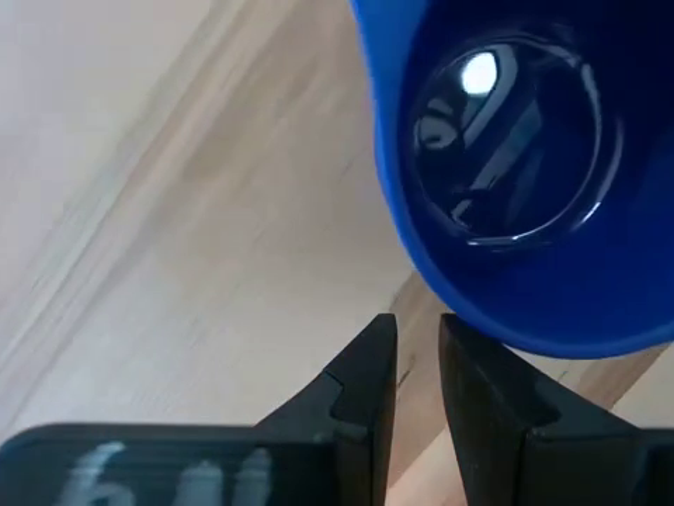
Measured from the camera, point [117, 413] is 5.7 in away.
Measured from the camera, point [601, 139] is 4.6 in away.
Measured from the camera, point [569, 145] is 4.7 in away.
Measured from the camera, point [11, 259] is 5.3 in away.
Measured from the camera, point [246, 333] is 5.5 in away.
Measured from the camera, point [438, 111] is 4.8 in away.
